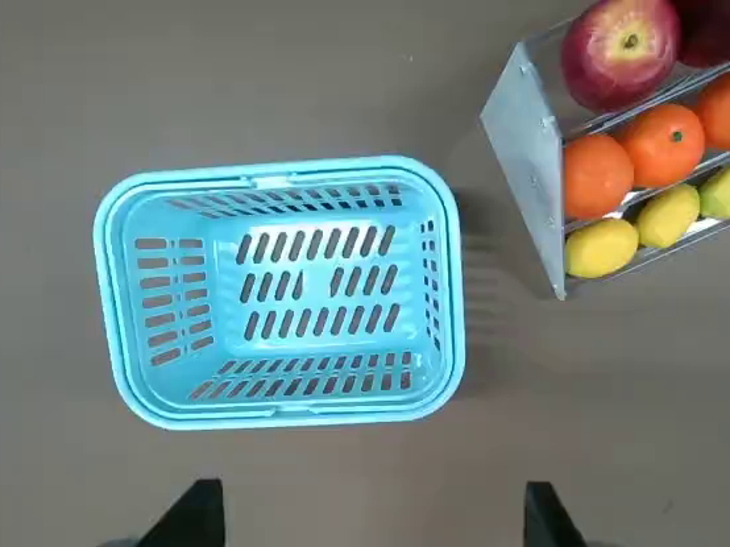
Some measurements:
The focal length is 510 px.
whats the distance gripper tips -> the apple at [619, 49] 33.9 cm.
